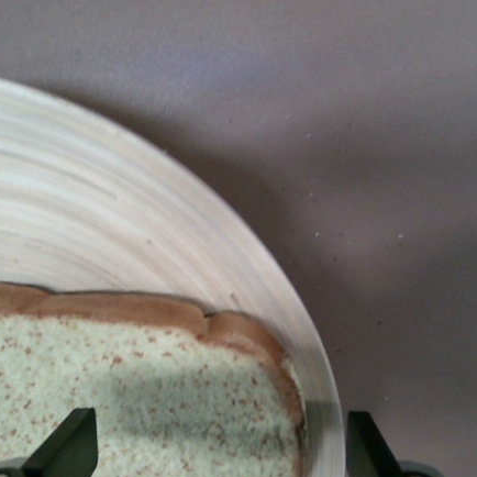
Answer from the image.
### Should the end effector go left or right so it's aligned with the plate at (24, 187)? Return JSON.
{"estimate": "left"}

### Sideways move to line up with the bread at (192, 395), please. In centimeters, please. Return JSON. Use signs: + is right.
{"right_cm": -1.1}

